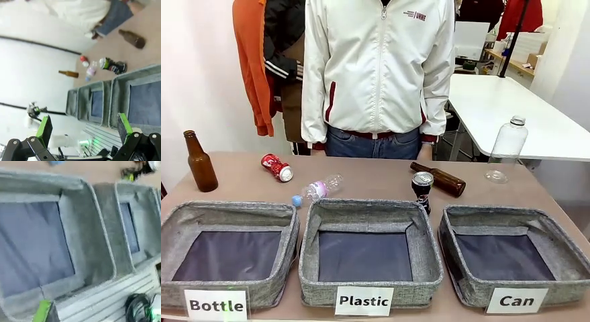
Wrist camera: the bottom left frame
How much distance separates the camera from the surface at <96, 265>?
=> It's roughly 55 centimeters from the lens.
Say the depth of the surface at <52, 161>.
=> Roughly 56 centimeters.
Any idea how far the surface at <52, 270> is from the surface at <33, 231>?
=> Roughly 9 centimeters in a straight line.
From where this photo was taken, how far away is the surface at <33, 231>?
=> It's 49 centimeters away.
What distance is the surface at <90, 298> from the camera at?
=> Approximately 80 centimeters.
